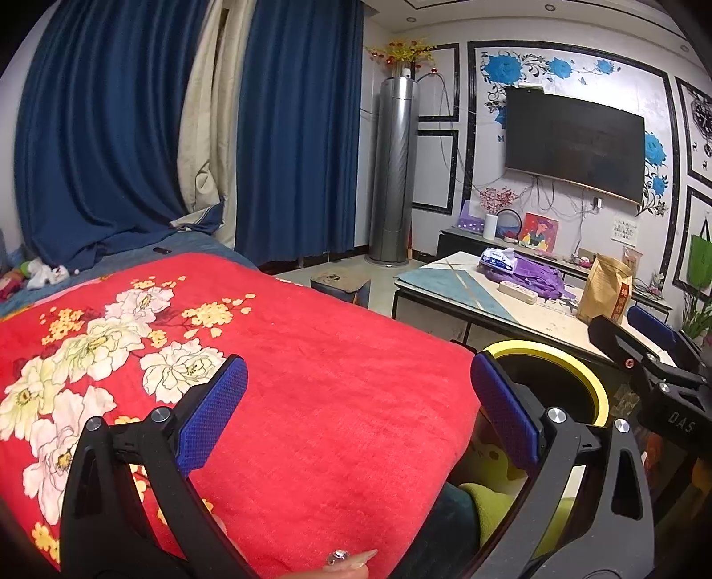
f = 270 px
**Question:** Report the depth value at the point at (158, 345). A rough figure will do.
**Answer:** It's roughly 28 cm from the lens.

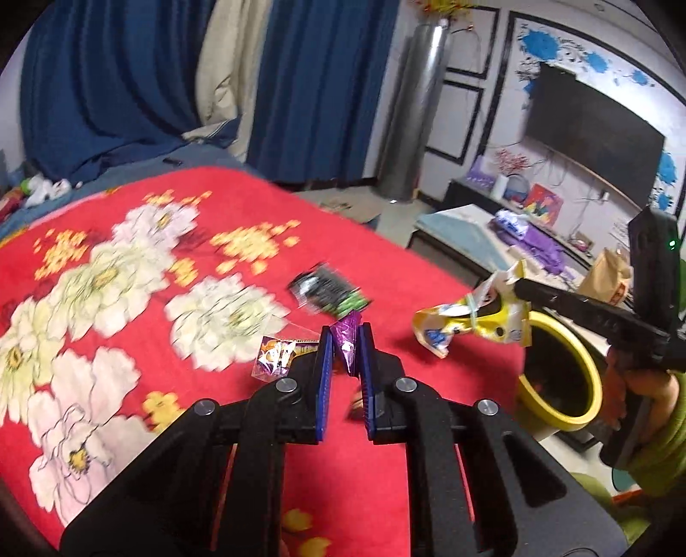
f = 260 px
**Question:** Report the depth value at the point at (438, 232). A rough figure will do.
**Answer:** It's roughly 90 cm from the lens.

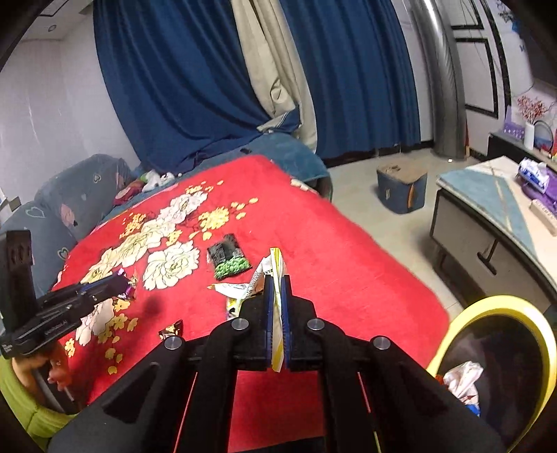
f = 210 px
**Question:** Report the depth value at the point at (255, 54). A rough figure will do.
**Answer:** It's roughly 119 cm from the lens.

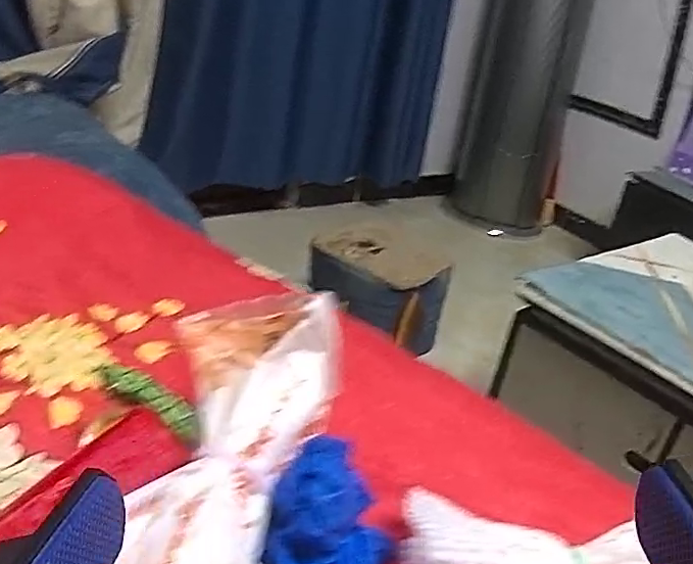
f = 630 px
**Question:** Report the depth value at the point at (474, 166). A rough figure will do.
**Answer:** It's roughly 247 cm from the lens.

